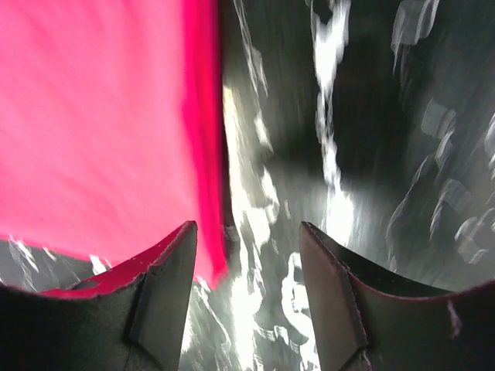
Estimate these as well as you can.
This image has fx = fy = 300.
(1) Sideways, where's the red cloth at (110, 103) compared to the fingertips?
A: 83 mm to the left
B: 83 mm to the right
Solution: A: 83 mm to the left
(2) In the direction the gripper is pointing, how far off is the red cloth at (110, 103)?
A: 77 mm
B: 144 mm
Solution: A: 77 mm
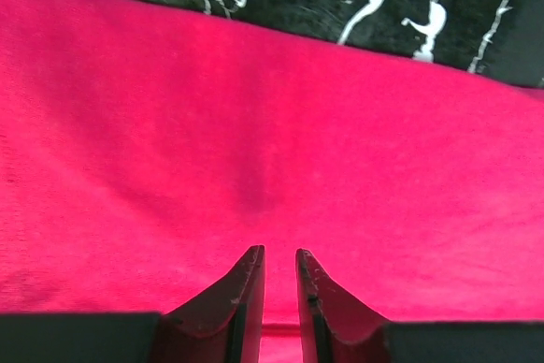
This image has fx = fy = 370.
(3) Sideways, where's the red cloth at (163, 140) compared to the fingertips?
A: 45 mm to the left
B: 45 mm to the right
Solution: A: 45 mm to the left
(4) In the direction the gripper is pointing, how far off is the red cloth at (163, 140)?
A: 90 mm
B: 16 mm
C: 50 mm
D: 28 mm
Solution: D: 28 mm
